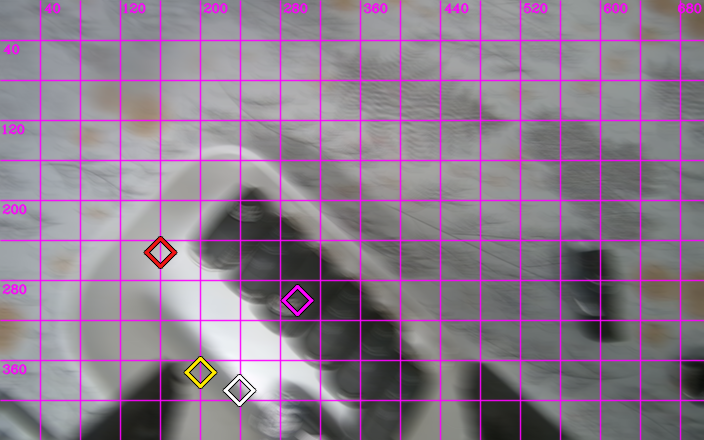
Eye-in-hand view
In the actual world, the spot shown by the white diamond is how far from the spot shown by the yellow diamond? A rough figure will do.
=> 33 millimetres
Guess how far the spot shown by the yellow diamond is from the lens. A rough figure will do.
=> 222 millimetres
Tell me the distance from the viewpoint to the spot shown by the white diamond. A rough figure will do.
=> 227 millimetres
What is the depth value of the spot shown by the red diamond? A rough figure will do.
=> 221 millimetres
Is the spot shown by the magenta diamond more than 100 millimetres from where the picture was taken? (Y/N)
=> Y
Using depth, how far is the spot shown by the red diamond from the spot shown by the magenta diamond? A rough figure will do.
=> 115 millimetres
